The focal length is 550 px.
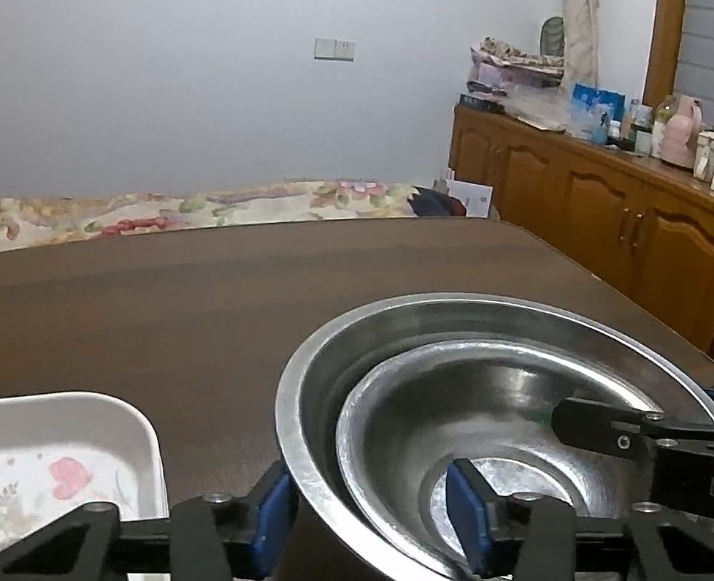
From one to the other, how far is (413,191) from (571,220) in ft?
1.698

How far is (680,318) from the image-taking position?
1208 millimetres

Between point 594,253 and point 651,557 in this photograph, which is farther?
point 594,253

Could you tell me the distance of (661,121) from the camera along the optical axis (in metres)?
1.516

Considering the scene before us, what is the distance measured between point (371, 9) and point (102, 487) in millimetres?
2125

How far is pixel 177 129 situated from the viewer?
1.896 meters

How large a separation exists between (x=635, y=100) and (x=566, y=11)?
0.464m

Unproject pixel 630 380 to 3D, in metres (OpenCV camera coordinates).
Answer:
(0.116, 0.036, 0.208)

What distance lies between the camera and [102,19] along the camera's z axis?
1615 millimetres

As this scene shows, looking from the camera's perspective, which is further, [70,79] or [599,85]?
[599,85]

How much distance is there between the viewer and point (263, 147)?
2.049 m

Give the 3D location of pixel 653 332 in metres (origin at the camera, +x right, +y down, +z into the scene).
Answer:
(0.217, 0.026, 0.356)

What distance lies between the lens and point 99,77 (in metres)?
1.705

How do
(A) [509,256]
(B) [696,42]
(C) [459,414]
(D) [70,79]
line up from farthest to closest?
(D) [70,79] → (B) [696,42] → (A) [509,256] → (C) [459,414]

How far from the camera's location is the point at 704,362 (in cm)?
32.1

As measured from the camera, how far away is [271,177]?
6.923 feet

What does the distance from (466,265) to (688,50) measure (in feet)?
5.676

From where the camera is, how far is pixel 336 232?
18.22 inches

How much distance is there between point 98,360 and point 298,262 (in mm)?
176

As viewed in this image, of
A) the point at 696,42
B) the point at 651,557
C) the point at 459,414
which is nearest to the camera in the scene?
the point at 651,557

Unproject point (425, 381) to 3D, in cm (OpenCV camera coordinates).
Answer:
(2.6, 3.4, 20.1)

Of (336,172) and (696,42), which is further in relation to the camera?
(336,172)

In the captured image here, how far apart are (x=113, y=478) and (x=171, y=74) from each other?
193.0 cm
